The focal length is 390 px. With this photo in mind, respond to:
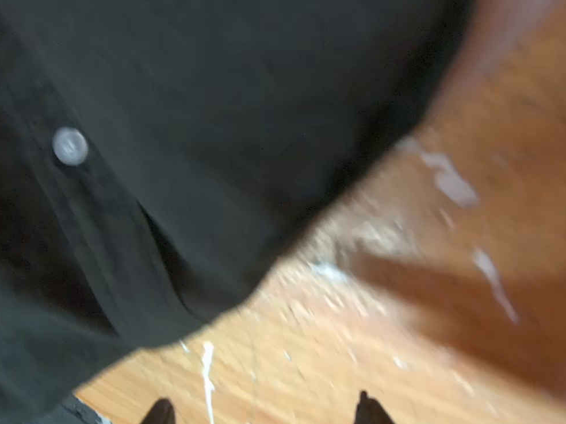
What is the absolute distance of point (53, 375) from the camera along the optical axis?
13.8 centimetres

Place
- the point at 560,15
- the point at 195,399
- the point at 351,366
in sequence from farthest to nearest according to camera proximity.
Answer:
the point at 195,399
the point at 351,366
the point at 560,15

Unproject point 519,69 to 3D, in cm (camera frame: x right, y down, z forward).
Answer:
(5.1, -2.9, 8.6)

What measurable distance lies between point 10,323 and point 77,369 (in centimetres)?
2.7

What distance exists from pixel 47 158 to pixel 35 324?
5.1cm

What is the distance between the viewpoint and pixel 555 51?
82 millimetres

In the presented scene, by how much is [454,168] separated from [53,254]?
0.403ft

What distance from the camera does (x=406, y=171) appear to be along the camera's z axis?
10.4 cm

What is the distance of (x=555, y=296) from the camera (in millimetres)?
95

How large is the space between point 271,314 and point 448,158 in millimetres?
80

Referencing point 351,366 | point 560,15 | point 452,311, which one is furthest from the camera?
point 351,366

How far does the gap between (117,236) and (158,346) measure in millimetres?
38

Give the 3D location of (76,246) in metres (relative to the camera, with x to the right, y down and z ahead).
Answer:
(-0.067, 0.010, 0.123)

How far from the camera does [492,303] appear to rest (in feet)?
0.338

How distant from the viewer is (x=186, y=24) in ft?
0.261

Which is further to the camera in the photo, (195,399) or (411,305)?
(195,399)

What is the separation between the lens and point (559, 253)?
0.303ft

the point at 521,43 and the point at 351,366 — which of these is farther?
the point at 351,366

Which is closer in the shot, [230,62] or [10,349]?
[230,62]

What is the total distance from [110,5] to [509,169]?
0.317 feet

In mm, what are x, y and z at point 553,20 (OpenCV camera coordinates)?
(55, -37, 81)

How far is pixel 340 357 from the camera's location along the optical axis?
133 mm

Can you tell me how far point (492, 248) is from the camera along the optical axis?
99 mm
